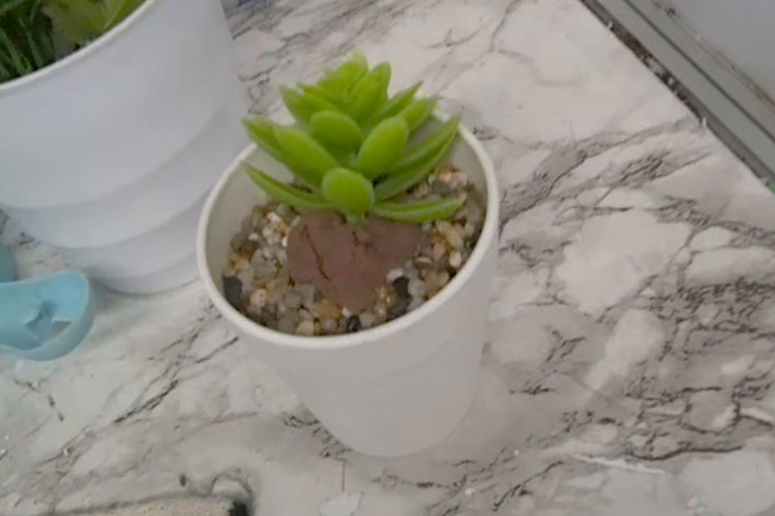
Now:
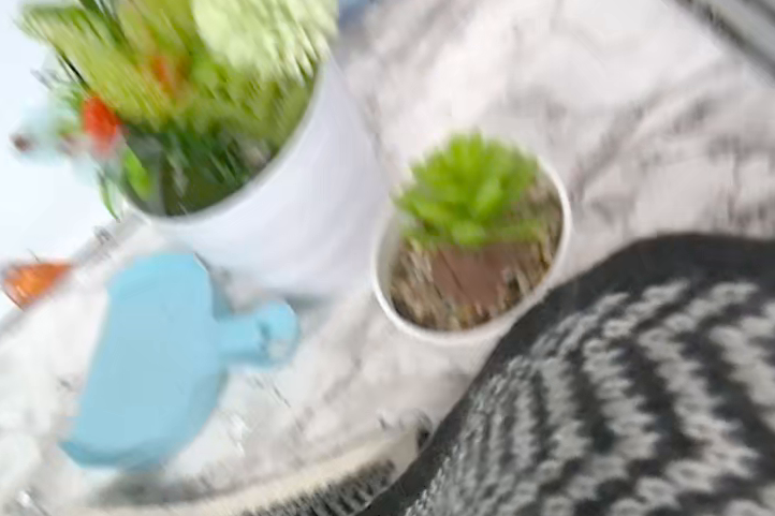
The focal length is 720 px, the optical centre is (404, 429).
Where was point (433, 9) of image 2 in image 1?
[356, 1]
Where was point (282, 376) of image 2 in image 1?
[64, 380]
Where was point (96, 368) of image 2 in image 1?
out of view
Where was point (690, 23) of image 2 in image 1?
[649, 75]
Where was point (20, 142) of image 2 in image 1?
out of view
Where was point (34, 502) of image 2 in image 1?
out of view
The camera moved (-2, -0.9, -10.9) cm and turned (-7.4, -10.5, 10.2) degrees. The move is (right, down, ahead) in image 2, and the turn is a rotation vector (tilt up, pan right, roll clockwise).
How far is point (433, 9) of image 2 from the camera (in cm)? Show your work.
Same point in image 1: (356, 1)
Lens distortion: small, but non-square pixels can throw off triangulation
Estimated depth ≈ 49.0 cm
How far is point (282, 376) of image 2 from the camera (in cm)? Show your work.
Same point in image 1: (64, 380)
Lens distortion: small
With the camera's turn undone = (64, 380) rotated by (7.4, 10.5, -10.2) degrees = (200, 339)
Parallax in x = 200 − 282 = -82 px
Pixels from centre = 200 − 404 = -204 px
Depth = (focal length × move right − pixels from centre × move ahead) ÷ parallax = (720 × (-2) − (-204) × (-10.9)) ÷ (-82) = (-1440 − 2223.6) ÷ (-82) = -3663.6 ÷ (-82) = 44.7 cm
